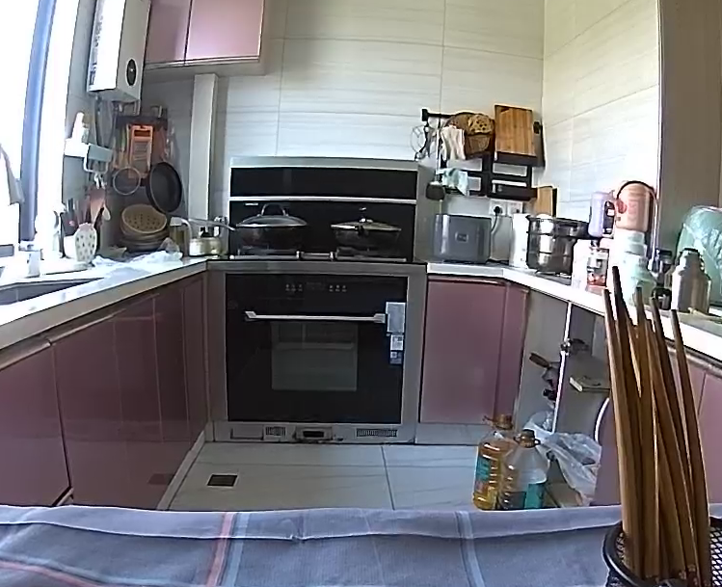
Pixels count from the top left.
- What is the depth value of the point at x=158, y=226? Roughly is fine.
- 109 inches
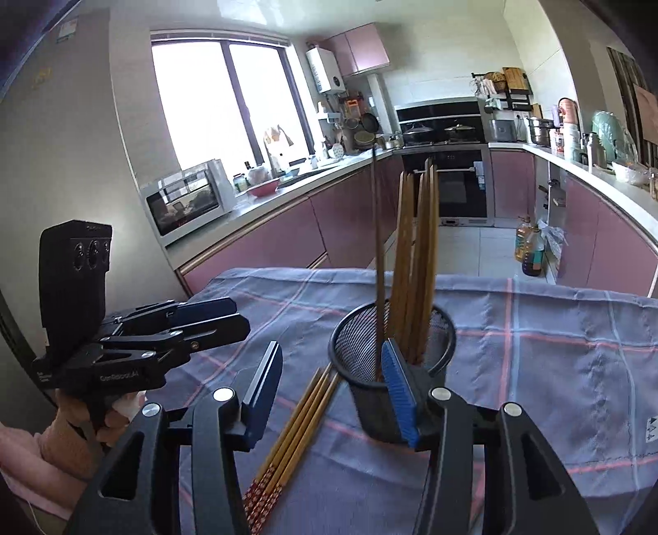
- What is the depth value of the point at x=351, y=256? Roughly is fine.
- 63 inches
